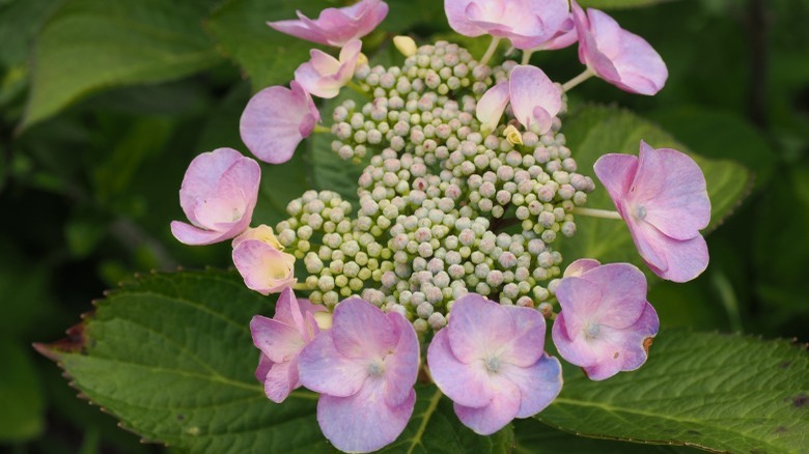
**The purple-tinged petal at (670, 193) nearer to the lens than the hydrangea leaf at (625, 140)?**
Yes.

**In the actual world, pixel (540, 201) is how far from pixel (520, 246)? Tell me briefly.**
Just about 1.3 centimeters.

**From the camera, how far is pixel (536, 257)? Tell me briefly.**
It's 33.0 centimeters away.

**Figure out whether the pink hydrangea floret at (494, 363) or pixel (112, 53) is nearer the camera. Tell me briefly.**
The pink hydrangea floret at (494, 363) is closest.

**What's the distance from my viewpoint to pixel (540, 201)? Tell me briefly.**
The depth is 33.3 centimeters.

**Say the depth of the stem at (597, 213). Tell me briefly.**
It's 33.7 centimeters away.

**How far is pixel (520, 246) from where the picture was taken? Tell me briefly.**
Pixel (520, 246) sits about 32.6 centimeters away.

